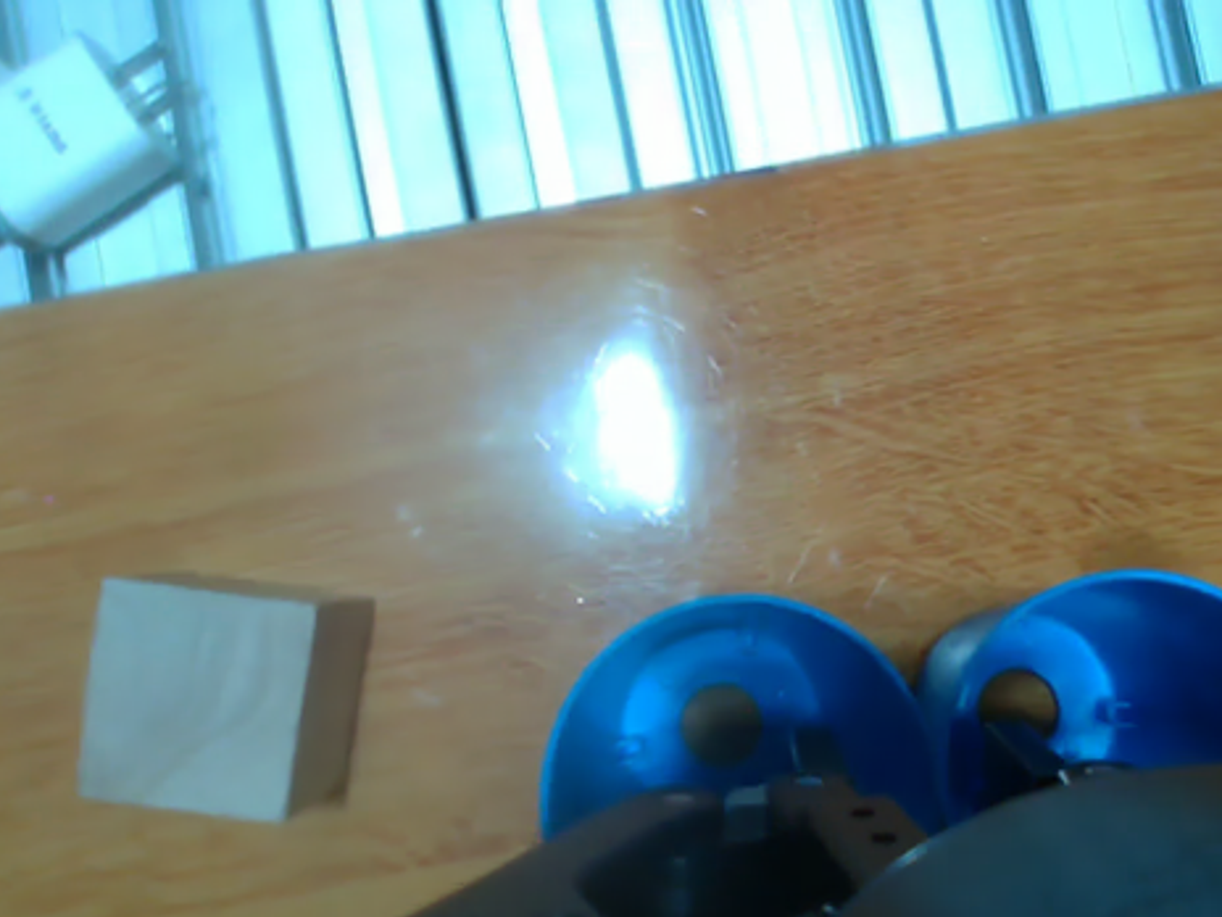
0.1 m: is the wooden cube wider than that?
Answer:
nope
